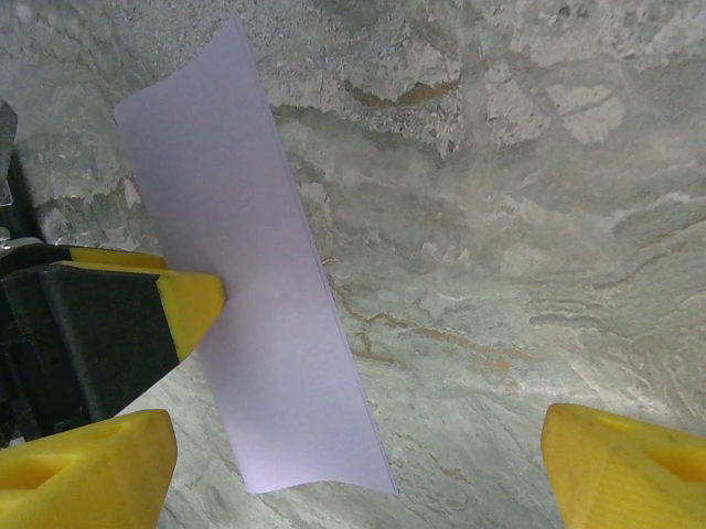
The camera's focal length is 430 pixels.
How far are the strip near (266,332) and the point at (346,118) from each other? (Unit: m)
0.108 metres.
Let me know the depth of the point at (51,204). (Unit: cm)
38.8 centimetres.
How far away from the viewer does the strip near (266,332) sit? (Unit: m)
0.202 metres.
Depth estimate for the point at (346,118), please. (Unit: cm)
14.0 centimetres.
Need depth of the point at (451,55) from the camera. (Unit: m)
0.112 metres.
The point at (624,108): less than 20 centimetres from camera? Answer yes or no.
Yes.
